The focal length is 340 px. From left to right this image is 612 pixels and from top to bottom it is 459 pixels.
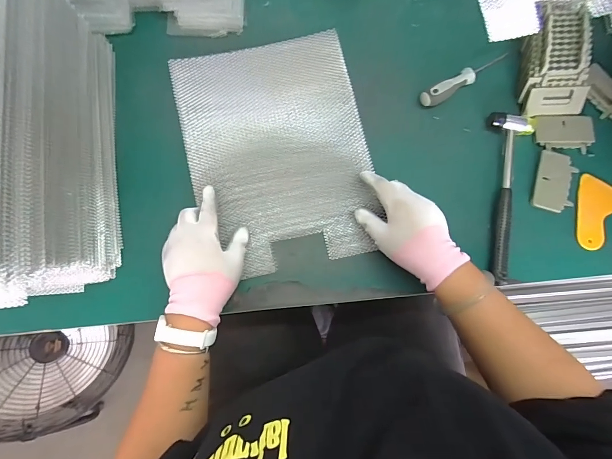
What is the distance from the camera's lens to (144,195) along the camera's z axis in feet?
1.856

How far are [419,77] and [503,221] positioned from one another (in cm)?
24.2

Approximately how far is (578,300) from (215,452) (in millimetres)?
927

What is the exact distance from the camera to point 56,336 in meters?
0.869

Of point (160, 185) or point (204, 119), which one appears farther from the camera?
point (160, 185)

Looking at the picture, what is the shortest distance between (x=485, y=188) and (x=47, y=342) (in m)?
1.033

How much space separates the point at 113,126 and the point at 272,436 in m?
0.453

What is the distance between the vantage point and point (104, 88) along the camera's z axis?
0.478m

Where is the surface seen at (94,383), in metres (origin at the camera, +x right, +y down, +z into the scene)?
(-0.588, 0.427, 0.950)

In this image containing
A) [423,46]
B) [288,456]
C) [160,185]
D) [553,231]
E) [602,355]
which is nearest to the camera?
[288,456]

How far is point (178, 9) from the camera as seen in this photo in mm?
480

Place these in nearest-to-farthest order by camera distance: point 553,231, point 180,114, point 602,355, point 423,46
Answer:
1. point 180,114
2. point 423,46
3. point 553,231
4. point 602,355

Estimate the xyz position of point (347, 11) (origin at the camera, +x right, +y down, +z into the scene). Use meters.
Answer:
(0.065, -0.337, 0.530)

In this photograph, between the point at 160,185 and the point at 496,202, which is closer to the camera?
the point at 496,202

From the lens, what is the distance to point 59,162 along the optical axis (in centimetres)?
37.5

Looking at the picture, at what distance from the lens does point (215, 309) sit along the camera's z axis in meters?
0.399

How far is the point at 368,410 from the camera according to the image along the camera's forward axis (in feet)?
0.882

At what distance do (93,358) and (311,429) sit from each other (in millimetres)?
929

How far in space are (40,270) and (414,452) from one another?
1.181 feet

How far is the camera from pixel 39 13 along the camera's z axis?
1.202 ft

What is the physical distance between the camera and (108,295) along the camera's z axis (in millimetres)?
537

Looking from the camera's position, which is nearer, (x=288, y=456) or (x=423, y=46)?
(x=288, y=456)

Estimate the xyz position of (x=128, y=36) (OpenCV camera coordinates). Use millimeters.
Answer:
(-258, -281, 494)
